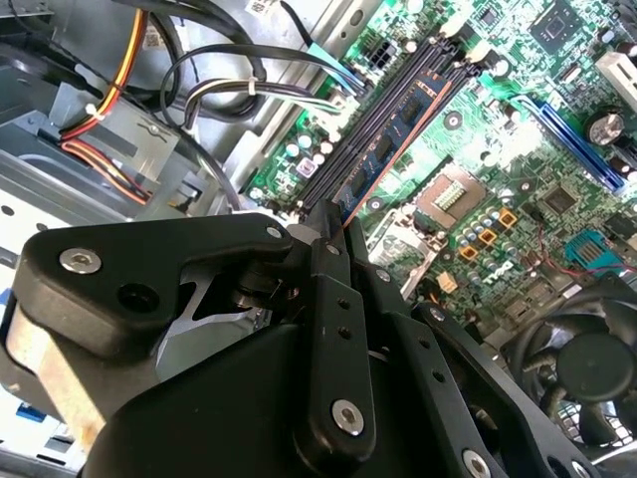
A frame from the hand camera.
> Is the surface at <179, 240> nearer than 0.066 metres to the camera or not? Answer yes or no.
no
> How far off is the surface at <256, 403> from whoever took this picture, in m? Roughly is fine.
Its depth is about 0.06 metres.
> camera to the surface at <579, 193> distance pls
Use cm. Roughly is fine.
28 centimetres.
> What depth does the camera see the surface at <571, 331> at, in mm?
Its depth is about 257 millimetres.
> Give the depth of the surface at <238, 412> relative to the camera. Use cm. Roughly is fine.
It's about 6 centimetres away.
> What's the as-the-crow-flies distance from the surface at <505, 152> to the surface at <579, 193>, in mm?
Somewhere around 69 millimetres.
